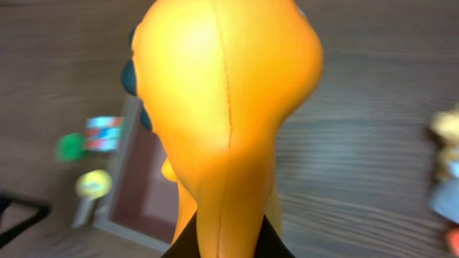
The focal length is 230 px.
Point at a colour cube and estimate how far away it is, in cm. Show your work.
Location: (104, 125)
Edges: (103, 117), (103, 151)
Size in pixels = 151 - 117 = 34 px
Actual size ≈ 6.0 cm
Distance from the camera = focal length * actual size / size in pixels = 230 * 6.0 / 34 = 40.6 cm
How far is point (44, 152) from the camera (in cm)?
50.5
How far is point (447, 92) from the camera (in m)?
0.303
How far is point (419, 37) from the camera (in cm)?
32.7
